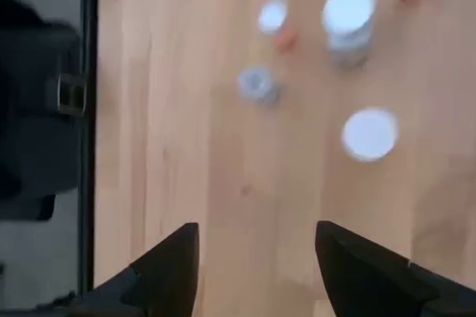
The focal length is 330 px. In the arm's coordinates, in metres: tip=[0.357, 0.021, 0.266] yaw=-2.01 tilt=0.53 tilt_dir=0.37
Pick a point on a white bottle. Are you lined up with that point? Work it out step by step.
White bottle: pixel (347, 14)
Going straight down, the gripper lands at: (336, 199)
Gap right in the image ≈ 0.016 m
Gap up in the image ≈ 0.158 m
Image right, in the arm's axes = (cos(yaw), sin(yaw)) = (cos(-2.01), sin(-2.01)) = (-0.425, -0.905)
Image up, in the arm's axes = (-sin(yaw), cos(yaw)) = (0.905, -0.425)
Move = gap right · image right + gap up · image up = 0.016 · (-0.425, -0.905) + 0.158 · (0.905, -0.425) = (0.136, -0.082) m
New position = tip + move = (0.357, 0.021) + (0.136, -0.082) = (0.493, -0.061) m
Length of the move = √(0.136² + (-0.082)²) = 0.159 m
Lined up (within 0.02 m)? 0.159 ≥ 0.02, so no
